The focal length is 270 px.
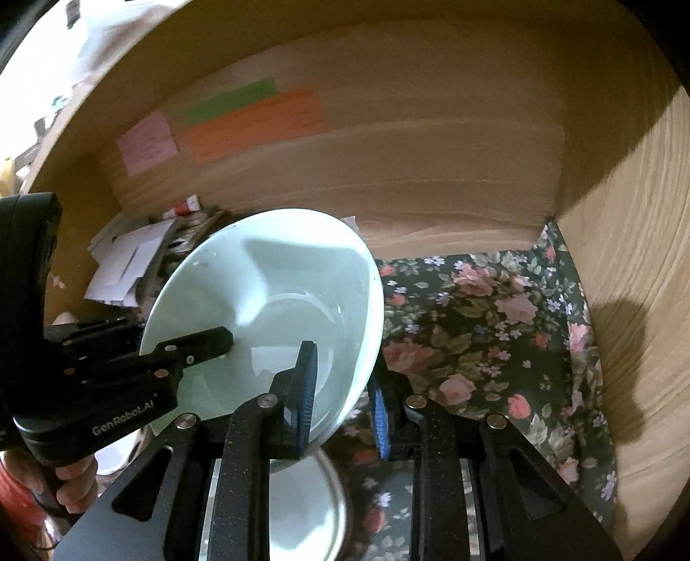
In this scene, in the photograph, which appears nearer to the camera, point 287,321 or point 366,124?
point 287,321

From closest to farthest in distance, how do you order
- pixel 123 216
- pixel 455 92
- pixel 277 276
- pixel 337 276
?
pixel 337 276, pixel 277 276, pixel 455 92, pixel 123 216

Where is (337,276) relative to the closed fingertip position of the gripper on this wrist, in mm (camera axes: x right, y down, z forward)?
(-1, -42, 16)

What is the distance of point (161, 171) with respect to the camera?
350 millimetres

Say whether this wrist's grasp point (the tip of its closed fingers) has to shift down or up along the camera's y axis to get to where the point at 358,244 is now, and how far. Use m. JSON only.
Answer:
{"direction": "up", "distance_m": 0.055}

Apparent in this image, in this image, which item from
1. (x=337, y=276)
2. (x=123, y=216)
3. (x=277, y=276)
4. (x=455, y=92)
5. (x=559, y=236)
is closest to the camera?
(x=337, y=276)

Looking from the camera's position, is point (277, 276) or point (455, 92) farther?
point (455, 92)

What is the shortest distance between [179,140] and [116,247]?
0.229 metres

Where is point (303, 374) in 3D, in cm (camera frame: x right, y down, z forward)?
(-1.3, 3.2, 9.3)

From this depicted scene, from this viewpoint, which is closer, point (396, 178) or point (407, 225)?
point (396, 178)

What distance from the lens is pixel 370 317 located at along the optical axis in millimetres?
98

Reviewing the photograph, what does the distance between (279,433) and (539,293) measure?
0.362 m

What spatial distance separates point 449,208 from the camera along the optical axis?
330 mm

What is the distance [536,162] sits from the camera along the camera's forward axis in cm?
24.5

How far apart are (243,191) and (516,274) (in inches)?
16.57

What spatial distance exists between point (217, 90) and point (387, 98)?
0.719 feet

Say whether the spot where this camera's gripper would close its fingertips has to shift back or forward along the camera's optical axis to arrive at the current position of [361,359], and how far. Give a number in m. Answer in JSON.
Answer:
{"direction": "back", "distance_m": 0.037}

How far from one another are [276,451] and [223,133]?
376 millimetres

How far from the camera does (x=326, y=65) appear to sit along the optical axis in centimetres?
22.4

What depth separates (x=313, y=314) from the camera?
0.519 feet

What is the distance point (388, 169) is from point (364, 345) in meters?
0.279

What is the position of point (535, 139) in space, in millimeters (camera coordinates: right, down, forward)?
(244, -182, 224)

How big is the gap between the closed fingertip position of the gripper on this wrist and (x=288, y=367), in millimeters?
36

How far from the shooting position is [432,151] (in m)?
0.280

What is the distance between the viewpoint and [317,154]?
0.311m

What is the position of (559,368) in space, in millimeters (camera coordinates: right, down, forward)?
(242, 90, 206)

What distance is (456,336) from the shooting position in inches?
10.85
